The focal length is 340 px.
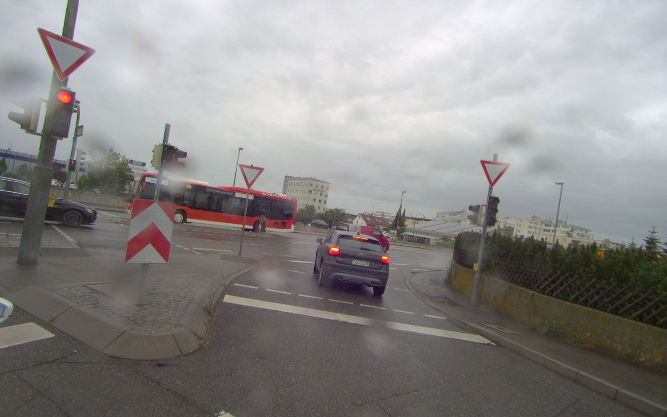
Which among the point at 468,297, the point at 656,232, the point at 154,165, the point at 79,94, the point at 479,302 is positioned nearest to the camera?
the point at 79,94

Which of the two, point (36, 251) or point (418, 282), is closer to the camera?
point (36, 251)

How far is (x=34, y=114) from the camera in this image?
5.86m

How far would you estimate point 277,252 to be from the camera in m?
15.9

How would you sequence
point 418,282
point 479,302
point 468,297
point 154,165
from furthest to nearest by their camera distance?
1. point 418,282
2. point 468,297
3. point 479,302
4. point 154,165

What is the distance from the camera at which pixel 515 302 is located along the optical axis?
338 inches

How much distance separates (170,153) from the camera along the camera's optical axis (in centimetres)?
816

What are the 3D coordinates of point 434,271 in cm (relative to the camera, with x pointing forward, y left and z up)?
(1995, -581, -301)

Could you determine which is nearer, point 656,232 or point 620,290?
point 620,290

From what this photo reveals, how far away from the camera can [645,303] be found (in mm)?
6080

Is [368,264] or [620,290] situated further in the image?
[368,264]

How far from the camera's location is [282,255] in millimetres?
14870

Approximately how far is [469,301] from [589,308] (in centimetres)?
384

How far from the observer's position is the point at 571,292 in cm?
714

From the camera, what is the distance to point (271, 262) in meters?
12.2

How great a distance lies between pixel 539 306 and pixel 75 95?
10.2 m

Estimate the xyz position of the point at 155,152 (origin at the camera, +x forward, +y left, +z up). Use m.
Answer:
(8.39, 4.39, 1.55)

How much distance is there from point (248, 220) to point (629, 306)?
23.1 meters

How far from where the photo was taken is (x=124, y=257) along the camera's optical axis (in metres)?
8.61

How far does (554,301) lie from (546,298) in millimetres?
196

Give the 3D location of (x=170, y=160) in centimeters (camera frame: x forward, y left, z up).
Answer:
(813, 392, 131)

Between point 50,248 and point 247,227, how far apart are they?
18.5 metres

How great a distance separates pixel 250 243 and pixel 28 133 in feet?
41.9
